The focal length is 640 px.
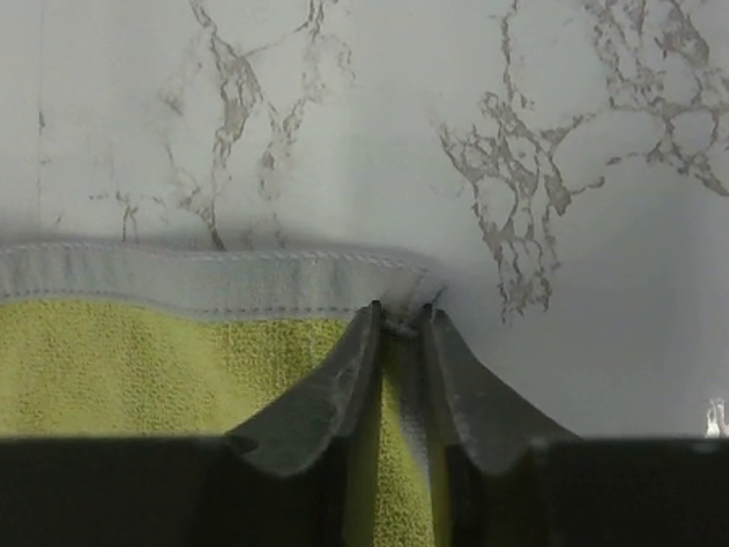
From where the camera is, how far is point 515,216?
145mm

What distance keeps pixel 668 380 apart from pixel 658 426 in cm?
1.0

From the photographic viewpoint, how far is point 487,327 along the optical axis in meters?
0.149

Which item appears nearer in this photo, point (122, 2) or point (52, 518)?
point (52, 518)

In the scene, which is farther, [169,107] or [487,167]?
[169,107]

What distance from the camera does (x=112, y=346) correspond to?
18.4 centimetres

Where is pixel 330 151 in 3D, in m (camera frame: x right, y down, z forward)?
(-0.009, -0.031, 0.162)

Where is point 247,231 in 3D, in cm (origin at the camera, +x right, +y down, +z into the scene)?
(-3.1, -1.2, 17.4)

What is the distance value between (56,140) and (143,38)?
44mm

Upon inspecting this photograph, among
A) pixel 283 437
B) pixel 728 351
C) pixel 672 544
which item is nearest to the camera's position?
pixel 672 544

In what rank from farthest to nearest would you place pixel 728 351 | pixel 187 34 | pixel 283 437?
pixel 187 34, pixel 728 351, pixel 283 437

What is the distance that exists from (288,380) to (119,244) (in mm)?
69

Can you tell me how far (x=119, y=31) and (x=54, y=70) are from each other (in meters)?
0.027

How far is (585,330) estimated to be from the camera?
140 mm

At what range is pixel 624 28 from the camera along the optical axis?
0.132 metres

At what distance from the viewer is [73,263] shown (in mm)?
190

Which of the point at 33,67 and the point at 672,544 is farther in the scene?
the point at 33,67

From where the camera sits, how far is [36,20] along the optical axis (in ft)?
0.655

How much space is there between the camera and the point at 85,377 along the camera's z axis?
0.188 meters

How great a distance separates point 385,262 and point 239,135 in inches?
2.17

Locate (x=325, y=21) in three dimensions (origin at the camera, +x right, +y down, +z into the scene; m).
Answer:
(-0.010, -0.065, 0.161)

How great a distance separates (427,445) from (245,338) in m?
0.054

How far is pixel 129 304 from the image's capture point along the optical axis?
0.183m
